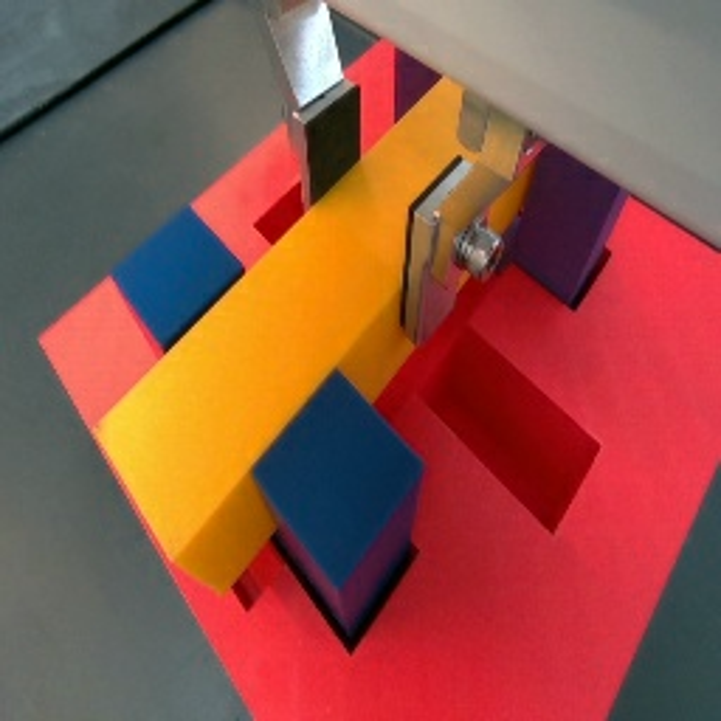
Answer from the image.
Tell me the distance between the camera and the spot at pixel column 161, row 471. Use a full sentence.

The range from the camera to the spot at pixel column 161, row 471 is 0.104 m.

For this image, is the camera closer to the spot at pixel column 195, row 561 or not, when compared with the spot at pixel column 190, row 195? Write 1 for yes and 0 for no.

1

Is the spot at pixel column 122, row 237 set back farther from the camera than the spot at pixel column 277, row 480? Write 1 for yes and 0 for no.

1

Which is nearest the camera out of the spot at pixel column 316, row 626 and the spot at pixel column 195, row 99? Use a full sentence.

Looking at the spot at pixel column 316, row 626 and the spot at pixel column 195, row 99, the camera sits closer to the spot at pixel column 316, row 626.

